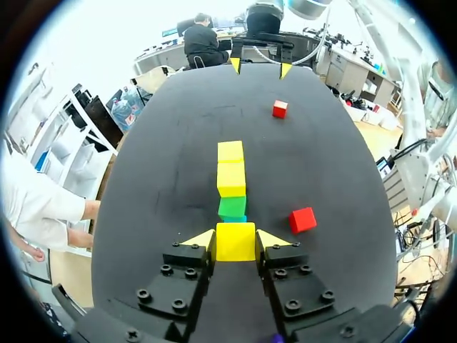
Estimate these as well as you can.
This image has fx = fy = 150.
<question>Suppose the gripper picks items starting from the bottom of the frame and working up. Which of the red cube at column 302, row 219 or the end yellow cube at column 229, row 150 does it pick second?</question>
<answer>The end yellow cube</answer>
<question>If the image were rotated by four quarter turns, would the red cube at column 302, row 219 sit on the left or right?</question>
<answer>Right</answer>
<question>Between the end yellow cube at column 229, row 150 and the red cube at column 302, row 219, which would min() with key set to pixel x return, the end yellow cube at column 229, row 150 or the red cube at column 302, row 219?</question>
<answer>The end yellow cube</answer>
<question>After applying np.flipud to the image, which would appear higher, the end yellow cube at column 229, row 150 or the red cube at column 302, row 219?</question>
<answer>The red cube</answer>
